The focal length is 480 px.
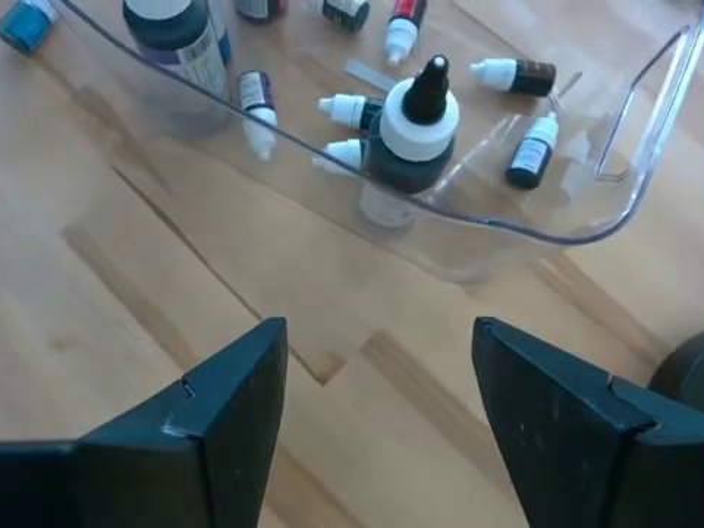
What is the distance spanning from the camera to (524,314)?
0.257m

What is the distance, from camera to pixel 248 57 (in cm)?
28.6

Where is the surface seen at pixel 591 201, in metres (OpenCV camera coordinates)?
(0.139, -0.036, 0.279)

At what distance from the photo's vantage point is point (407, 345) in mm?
248

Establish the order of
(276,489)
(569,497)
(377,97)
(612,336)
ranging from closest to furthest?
(569,497) < (276,489) < (612,336) < (377,97)

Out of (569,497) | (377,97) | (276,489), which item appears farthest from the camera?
(377,97)

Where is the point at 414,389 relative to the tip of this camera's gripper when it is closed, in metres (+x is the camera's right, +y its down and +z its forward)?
(0.022, 0.045, 0.133)

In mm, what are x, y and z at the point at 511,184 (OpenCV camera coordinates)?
(92, -46, 277)

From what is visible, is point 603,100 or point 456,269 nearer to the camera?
point 456,269

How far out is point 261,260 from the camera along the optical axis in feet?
0.833

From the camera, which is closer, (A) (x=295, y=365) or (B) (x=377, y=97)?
(A) (x=295, y=365)

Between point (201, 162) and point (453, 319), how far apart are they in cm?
16.3

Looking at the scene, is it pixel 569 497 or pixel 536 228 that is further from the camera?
pixel 536 228

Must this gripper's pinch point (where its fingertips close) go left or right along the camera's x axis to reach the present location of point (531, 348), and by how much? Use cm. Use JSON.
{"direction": "right", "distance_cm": 2.4}

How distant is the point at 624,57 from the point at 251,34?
0.238m

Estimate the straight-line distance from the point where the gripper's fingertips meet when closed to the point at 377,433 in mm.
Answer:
141

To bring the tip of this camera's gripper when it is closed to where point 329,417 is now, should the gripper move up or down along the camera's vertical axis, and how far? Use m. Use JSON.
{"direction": "down", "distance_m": 0.057}

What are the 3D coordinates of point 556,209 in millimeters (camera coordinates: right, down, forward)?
(117, -32, 275)

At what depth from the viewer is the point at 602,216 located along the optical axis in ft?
0.907

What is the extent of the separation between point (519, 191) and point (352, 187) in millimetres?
97

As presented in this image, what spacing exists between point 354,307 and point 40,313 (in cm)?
15.9

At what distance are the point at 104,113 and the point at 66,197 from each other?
0.176 ft

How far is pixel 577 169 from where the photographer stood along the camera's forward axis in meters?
0.284

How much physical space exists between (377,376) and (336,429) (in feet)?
0.107

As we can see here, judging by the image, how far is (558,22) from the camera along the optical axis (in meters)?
0.312

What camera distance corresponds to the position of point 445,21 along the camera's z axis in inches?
12.04

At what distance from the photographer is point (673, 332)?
0.855 feet
